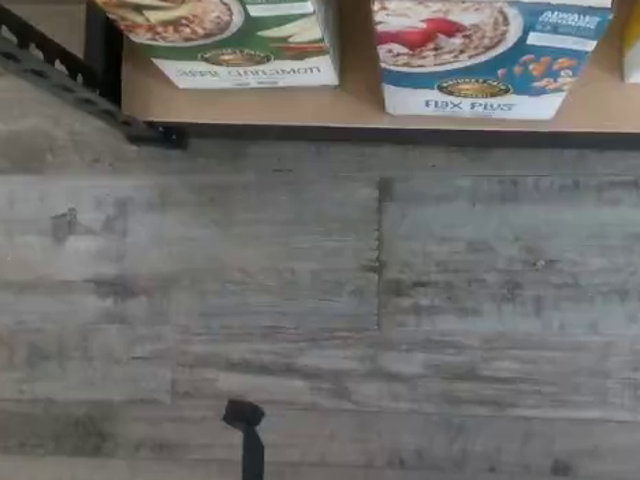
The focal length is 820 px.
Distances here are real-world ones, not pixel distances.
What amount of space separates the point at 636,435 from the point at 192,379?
1.240 ft

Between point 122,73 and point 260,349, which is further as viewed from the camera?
point 260,349

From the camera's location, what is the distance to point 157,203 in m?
0.735

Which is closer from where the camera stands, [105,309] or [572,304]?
[572,304]

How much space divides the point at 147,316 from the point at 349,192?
0.682 ft

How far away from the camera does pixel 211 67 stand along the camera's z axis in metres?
0.586

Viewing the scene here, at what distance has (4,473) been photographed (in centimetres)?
73.9

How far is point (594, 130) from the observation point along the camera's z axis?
0.615 meters

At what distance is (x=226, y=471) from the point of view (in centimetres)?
71.2

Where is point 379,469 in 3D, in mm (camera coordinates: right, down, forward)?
(50, 195, 693)

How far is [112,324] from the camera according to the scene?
0.733m

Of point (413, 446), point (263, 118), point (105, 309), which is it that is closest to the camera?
point (263, 118)

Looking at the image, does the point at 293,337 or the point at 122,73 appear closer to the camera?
the point at 122,73

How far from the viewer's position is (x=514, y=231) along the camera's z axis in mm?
690

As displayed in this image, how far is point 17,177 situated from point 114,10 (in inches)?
12.28

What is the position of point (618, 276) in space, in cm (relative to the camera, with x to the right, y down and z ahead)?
(24.9, 3.1, 67.5)

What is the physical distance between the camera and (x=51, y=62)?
0.562 meters

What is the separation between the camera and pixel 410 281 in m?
0.698

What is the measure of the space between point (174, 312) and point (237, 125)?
0.179 metres

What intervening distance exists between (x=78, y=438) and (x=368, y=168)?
346 millimetres

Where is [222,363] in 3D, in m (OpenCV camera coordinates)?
(-0.085, 0.107, 0.717)

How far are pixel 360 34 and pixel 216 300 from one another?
25.6cm

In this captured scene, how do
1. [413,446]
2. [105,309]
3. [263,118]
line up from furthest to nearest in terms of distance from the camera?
[105,309], [413,446], [263,118]
